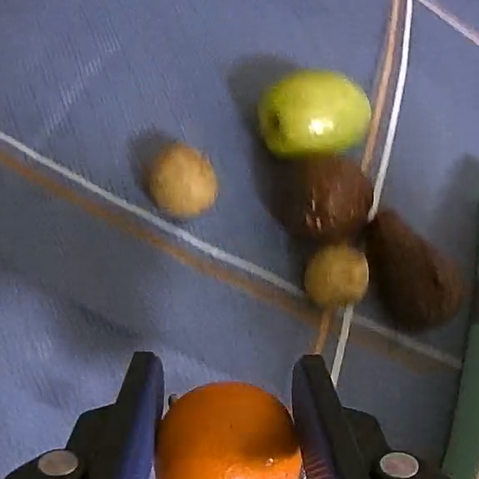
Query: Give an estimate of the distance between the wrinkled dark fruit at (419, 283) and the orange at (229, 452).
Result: 12.5 centimetres
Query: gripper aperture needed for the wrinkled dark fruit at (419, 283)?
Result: 3.1 centimetres
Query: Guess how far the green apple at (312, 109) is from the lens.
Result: 19.4 centimetres
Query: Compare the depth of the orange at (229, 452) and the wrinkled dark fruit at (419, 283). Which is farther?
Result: The wrinkled dark fruit
